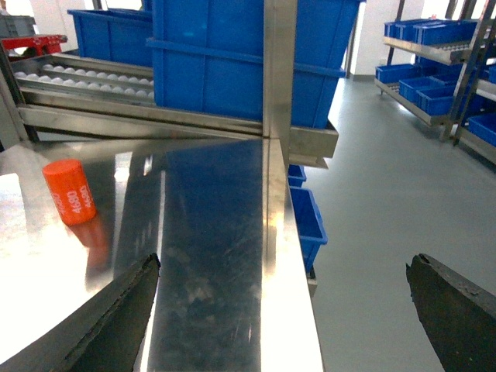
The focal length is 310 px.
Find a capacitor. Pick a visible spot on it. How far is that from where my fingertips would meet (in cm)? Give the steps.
Where the fingertips would meet: pixel (280, 262), depth ~ 10.1 cm
Capacitor: pixel (70, 193), depth ~ 41.8 cm
Forward = object depth - fingertip depth = 41.8 - 10.1 = 31.7 cm
Right of the fingertips ~ -25.6 cm
Down from the fingertips ~ -2.2 cm
Straight-line distance = sqrt(forward**2 + right**2 + down**2) = sqrt(31.7**2 + (-25.6)**2 + (-2.2)**2) = 40.8 cm
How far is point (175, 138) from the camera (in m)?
0.758
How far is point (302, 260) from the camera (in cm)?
38.0
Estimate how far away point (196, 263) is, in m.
0.374
